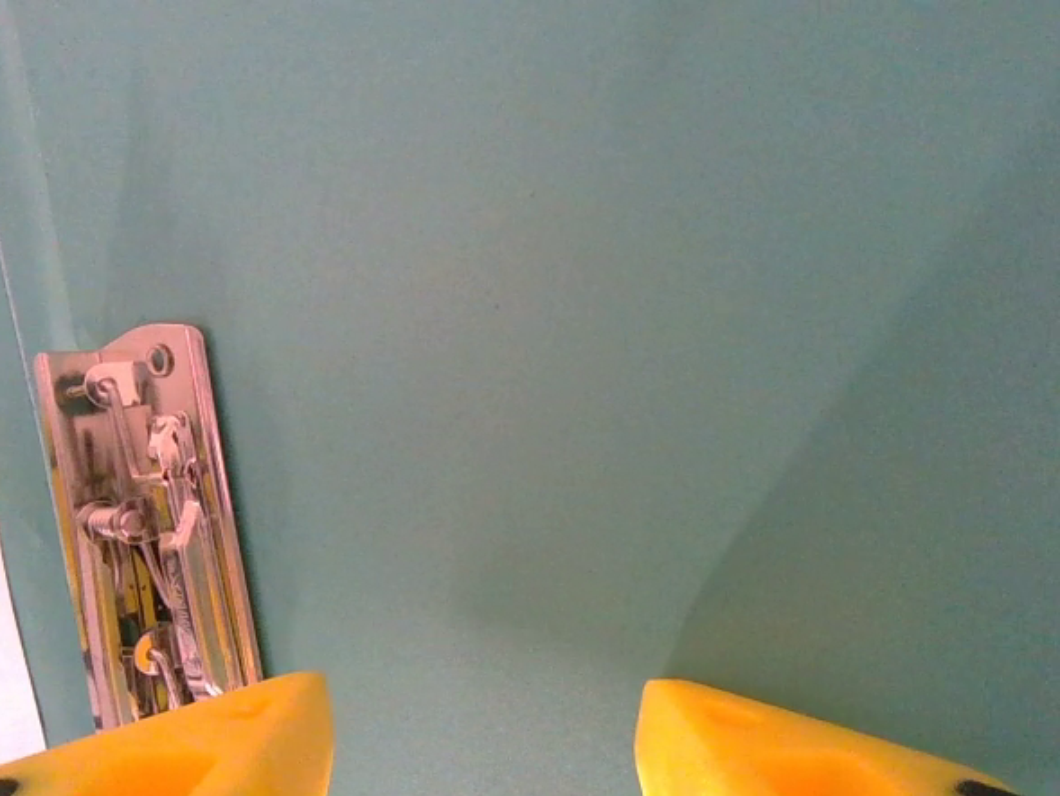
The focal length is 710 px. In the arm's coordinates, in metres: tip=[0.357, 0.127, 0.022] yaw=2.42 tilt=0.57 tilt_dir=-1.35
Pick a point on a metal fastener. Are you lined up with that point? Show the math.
Metal fastener: at (143, 523)
Spot straight below the gripper: (515, 685)
Error right in the image ≈ -0.064 m
Error up in the image ≈ 0.018 m
Image right, in the arm's axes = (cos(yaw), sin(yaw)) = (cos(2.42), sin(2.42)) = (-0.751, 0.661)
Image up, in the arm's axes = (-sin(yaw), cos(yaw)) = (-0.661, -0.751)
Move = error right · image right + error up · image up = -0.064 · (-0.751, 0.661) + 0.018 · (-0.661, -0.751) = (0.036, -0.056) m
Goal = tip + move = (0.357, 0.127) + (0.036, -0.056) = (0.393, 0.071) m
Distance to move = √(0.036² + (-0.056)²) = 0.067 m
Lined up (within 0.02 m)? 0.067 ≥ 0.02, so no
